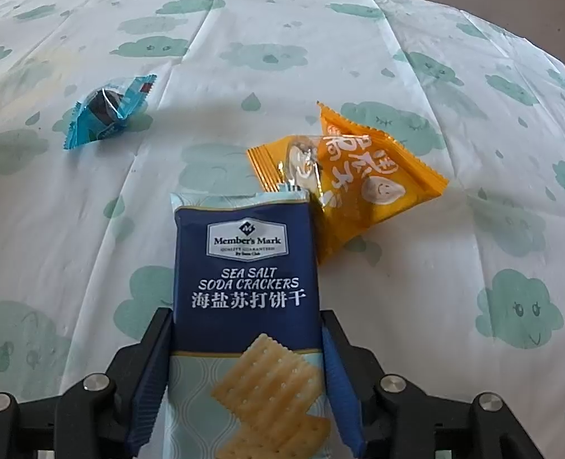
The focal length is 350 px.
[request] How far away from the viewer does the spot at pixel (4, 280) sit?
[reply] 0.118 m
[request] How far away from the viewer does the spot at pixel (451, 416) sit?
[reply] 0.070 m
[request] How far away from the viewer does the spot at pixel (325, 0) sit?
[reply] 0.323 m
